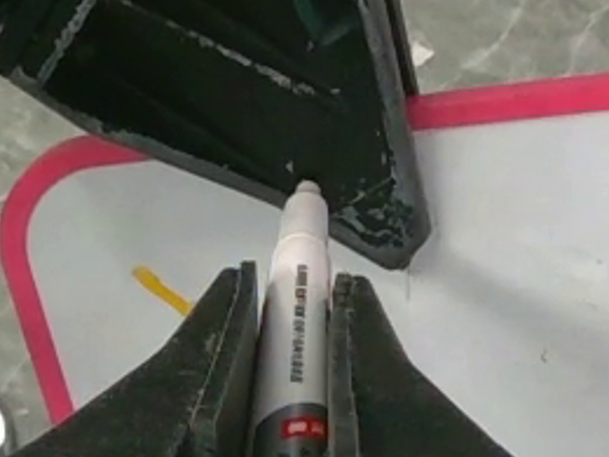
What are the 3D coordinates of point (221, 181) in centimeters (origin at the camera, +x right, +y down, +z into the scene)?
(-1.5, -0.9, 18.6)

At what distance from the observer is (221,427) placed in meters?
0.10

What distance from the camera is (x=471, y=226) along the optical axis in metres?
0.20

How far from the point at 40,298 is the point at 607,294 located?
0.12 m

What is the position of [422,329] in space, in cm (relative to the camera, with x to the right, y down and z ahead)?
(2.4, 2.0, 21.0)

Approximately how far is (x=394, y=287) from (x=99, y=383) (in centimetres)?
6.7

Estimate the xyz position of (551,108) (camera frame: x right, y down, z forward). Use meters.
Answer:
(0.046, -0.022, 0.188)

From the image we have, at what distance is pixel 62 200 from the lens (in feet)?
0.68

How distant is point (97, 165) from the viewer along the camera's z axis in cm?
20.4

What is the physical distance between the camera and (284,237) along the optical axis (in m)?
0.16

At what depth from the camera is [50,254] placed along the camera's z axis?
211 mm

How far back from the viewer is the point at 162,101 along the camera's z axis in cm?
17.9

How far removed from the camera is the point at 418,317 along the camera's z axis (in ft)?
0.69

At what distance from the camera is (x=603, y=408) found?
0.21m

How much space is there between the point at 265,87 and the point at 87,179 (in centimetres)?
4.9
